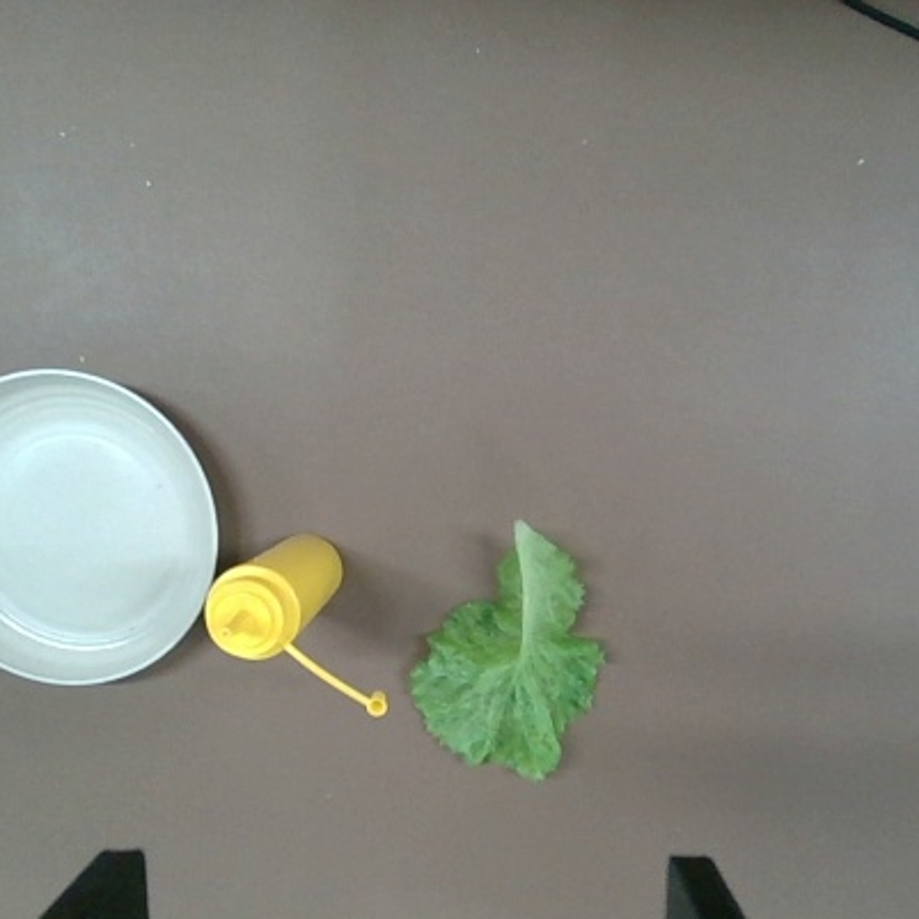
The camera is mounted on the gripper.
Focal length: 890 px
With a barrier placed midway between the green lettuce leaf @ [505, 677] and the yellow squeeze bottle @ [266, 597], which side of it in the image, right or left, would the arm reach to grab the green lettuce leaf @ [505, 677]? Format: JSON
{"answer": "right"}
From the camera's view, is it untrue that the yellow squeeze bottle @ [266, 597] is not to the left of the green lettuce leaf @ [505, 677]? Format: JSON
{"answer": "yes"}
